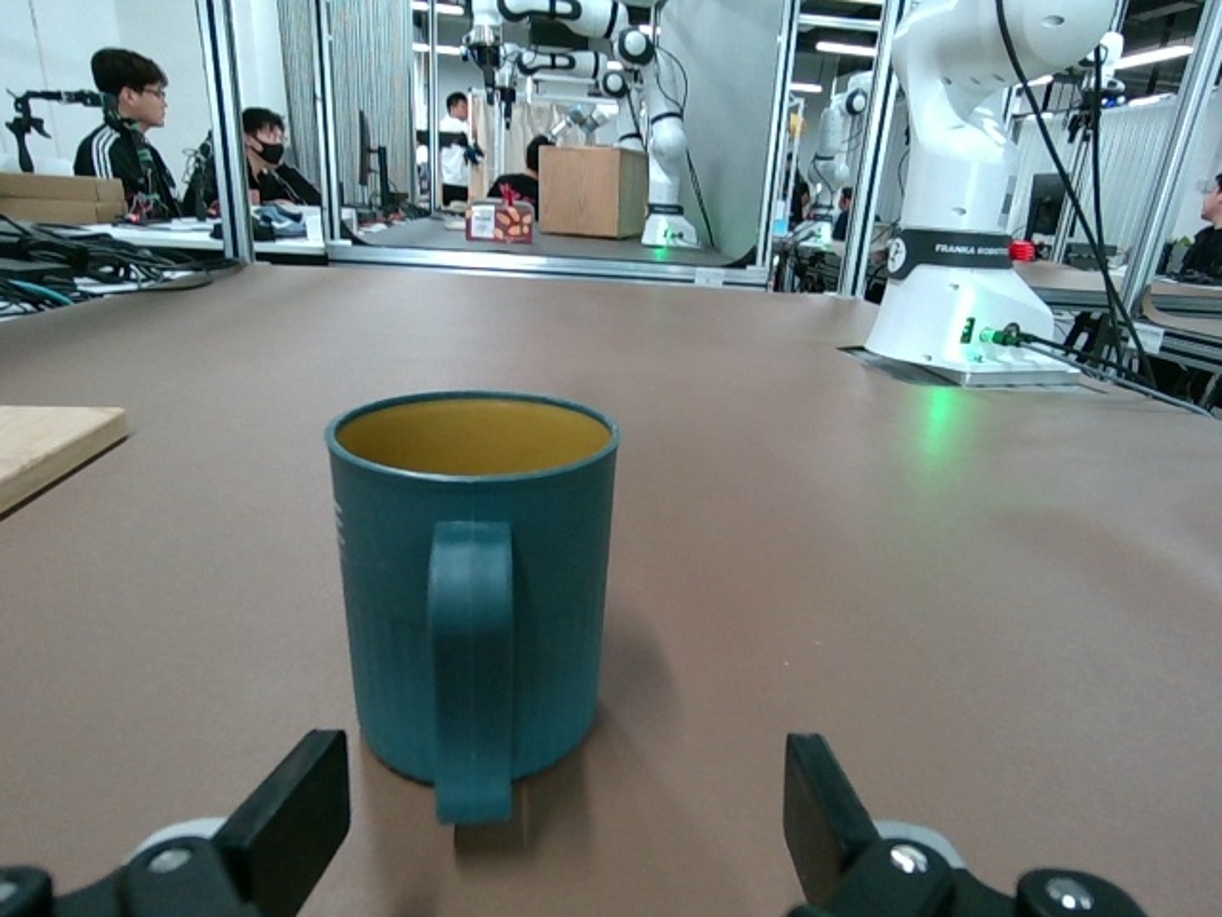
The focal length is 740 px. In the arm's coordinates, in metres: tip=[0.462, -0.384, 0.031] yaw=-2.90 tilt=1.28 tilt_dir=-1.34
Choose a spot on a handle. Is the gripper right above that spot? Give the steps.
Handle: at (472, 553)
Going straight down, the gripper lands at: (566, 881)
Gap right in the picture ≈ -0.024 m
Gap up in the picture ≈ 0.016 m
Picture right, in the arm's axes = (cos(yaw), sin(yaw)) = (cos(-2.90), sin(-2.90)) = (-0.971, -0.239)
Picture up, in the arm's axes = (-sin(yaw), cos(yaw)) = (0.239, -0.971)
Move = gap right · picture right + gap up · picture up = -0.024 · (-0.971, -0.239) + 0.016 · (0.239, -0.971) = (0.027, -0.010) m
Target = tip + move = (0.462, -0.384) + (0.027, -0.010) = (0.489, -0.394) m
Length of the move = √(0.027² + (-0.010)²) = 0.029 m
Lined up (within 0.02 m)? 0.029 ≥ 0.02, so no
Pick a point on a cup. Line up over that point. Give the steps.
Cup: at (472, 495)
Going straight down, the gripper lands at: (566, 881)
Gap right in the picture ≈ -0.027 m
Gap up in the picture ≈ 0.030 m
Picture right, in the arm's axes = (cos(yaw), sin(yaw)) = (cos(-2.90), sin(-2.90)) = (-0.971, -0.239)
Picture up, in the arm's axes = (-sin(yaw), cos(yaw)) = (0.239, -0.971)
Move = gap right · picture right + gap up · picture up = -0.027 · (-0.971, -0.239) + 0.030 · (0.239, -0.971) = (0.033, -0.023) m
Target = tip + move = (0.462, -0.384) + (0.033, -0.023) = (0.495, -0.407) m
Length of the move = √(0.033² + (-0.023)²) = 0.040 m
Lined up to begin with (within 0.02 m)? 0.040 ≥ 0.02, so no
